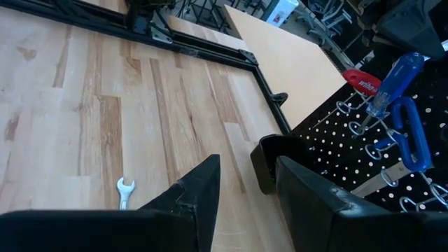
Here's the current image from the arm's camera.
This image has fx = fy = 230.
> Sliding the camera sideways to centre the blue screwdriver at x=395, y=78, which way should it move, right or left?
right
> Taking image rows numbered from the top, is the row of the blue screwdriver at x=395, y=78 minus the row of the blue T-key at x=412, y=133 negative or positive?
negative
> From the camera's perspective, should a hand pushing the blue screwdriver at x=395, y=78 sideways away from the gripper start on its left or right side?
left
